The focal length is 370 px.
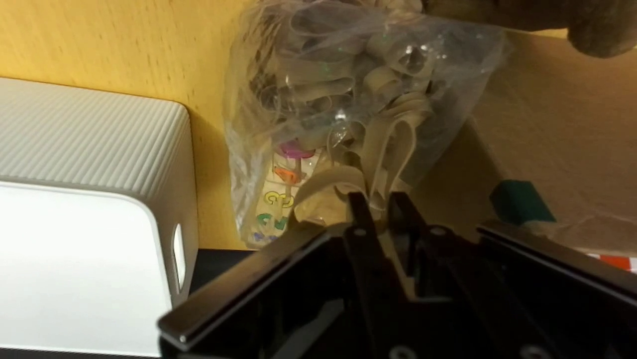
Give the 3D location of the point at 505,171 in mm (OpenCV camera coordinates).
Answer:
(91, -4, 178)

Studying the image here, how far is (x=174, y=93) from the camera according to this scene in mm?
390

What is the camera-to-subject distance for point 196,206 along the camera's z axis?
1.605 ft

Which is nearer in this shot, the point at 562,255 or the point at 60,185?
the point at 562,255

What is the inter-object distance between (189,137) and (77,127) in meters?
0.110

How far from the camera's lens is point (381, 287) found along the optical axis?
9.0cm

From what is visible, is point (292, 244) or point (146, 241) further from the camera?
point (146, 241)

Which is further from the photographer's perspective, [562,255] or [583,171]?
[583,171]

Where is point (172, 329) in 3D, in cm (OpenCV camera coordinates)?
(-3.2, 3.3, 8.0)

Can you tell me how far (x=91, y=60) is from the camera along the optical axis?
367 mm

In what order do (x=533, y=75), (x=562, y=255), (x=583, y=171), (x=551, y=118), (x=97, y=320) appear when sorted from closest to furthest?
(x=562, y=255)
(x=583, y=171)
(x=551, y=118)
(x=533, y=75)
(x=97, y=320)

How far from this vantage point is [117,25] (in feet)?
1.129

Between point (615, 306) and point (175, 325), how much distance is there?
0.348 ft

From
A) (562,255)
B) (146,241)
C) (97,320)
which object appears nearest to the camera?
(562,255)

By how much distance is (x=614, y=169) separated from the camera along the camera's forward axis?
0.190 metres

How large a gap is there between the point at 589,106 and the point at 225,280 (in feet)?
0.846

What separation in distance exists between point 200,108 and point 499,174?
1.058ft

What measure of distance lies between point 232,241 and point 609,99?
1.549 ft

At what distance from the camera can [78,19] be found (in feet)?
1.118

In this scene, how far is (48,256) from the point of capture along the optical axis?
0.317 meters

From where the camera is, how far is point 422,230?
0.417 feet

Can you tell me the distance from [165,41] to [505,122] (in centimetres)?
30.9

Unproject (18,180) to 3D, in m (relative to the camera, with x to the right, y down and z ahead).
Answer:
(-0.221, 0.001, 0.270)
